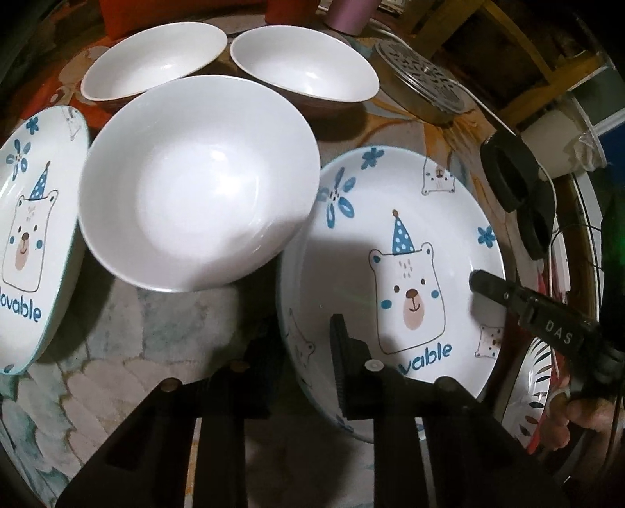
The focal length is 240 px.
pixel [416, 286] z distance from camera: 6.1 inches
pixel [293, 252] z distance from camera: 4.7 inches
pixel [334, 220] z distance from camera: 5.5 inches
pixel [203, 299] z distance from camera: 4.7 inches
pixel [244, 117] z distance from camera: 4.3 inches
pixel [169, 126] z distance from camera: 3.9 inches
